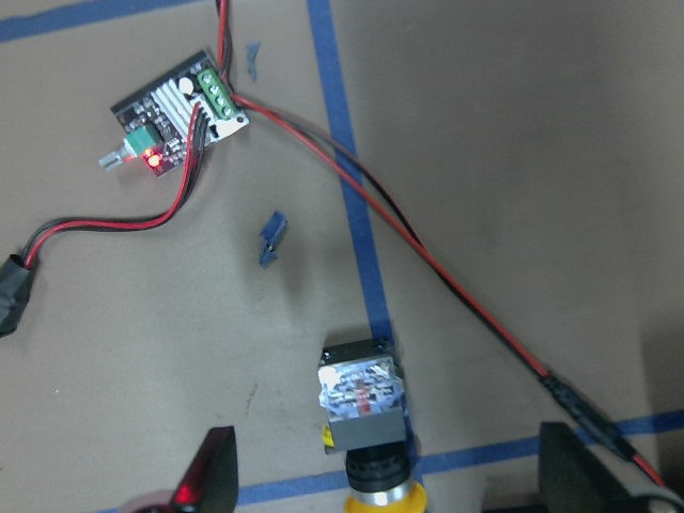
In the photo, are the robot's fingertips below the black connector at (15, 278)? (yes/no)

Yes

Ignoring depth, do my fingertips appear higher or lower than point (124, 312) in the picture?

Lower

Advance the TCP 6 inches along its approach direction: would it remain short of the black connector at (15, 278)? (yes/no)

No

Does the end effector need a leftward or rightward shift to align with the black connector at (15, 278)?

left

